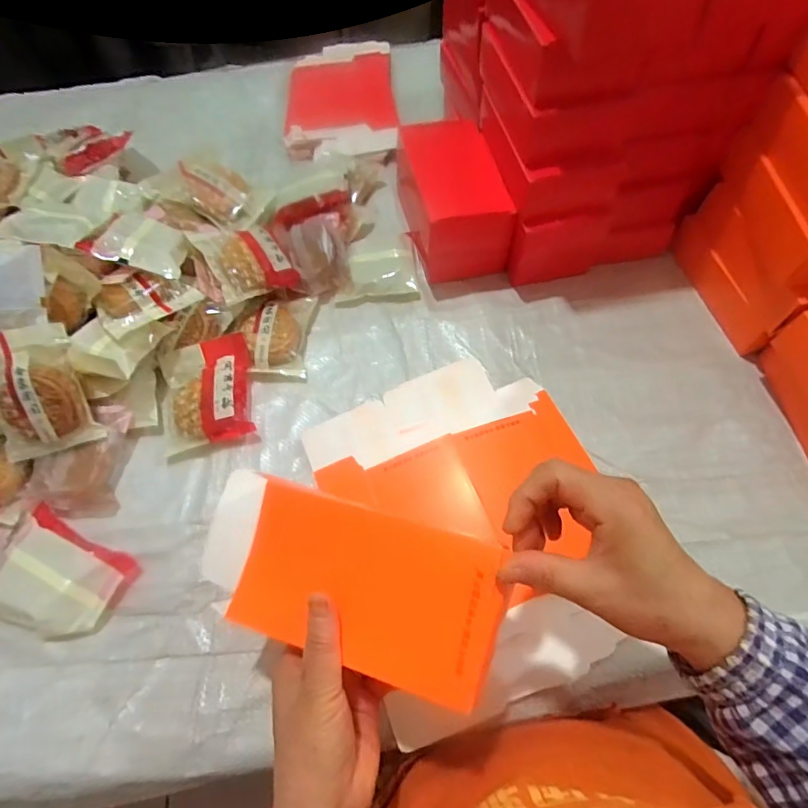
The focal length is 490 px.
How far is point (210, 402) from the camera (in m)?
0.510
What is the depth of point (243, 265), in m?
0.542
